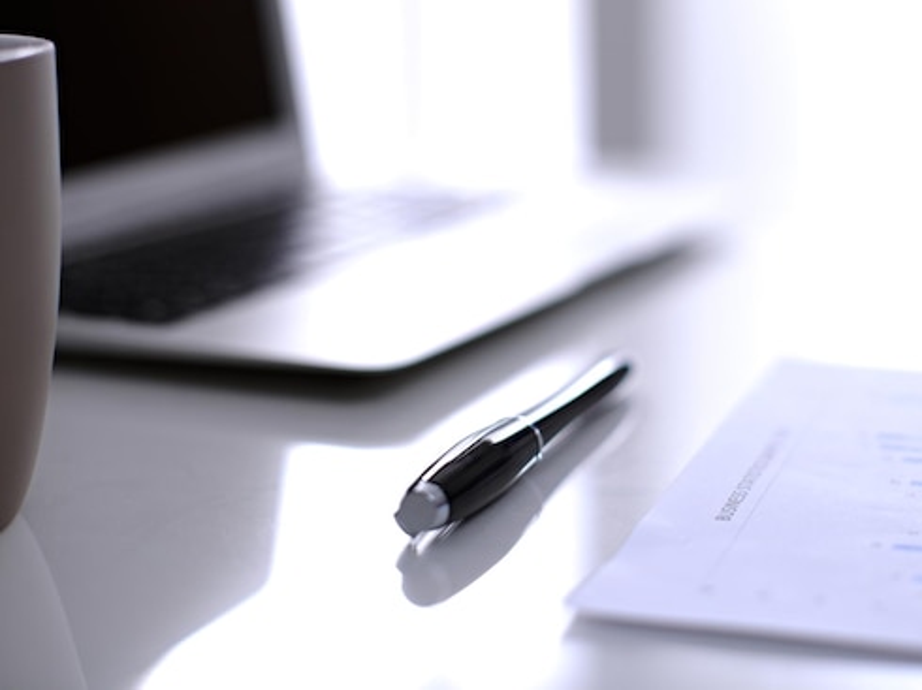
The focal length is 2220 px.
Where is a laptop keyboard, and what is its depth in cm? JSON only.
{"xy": [249, 250], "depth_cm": 85.3}
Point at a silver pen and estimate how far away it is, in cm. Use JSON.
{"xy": [501, 454], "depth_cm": 60.5}
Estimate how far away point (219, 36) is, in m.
1.002
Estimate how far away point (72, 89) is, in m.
0.884
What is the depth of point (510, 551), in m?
0.575
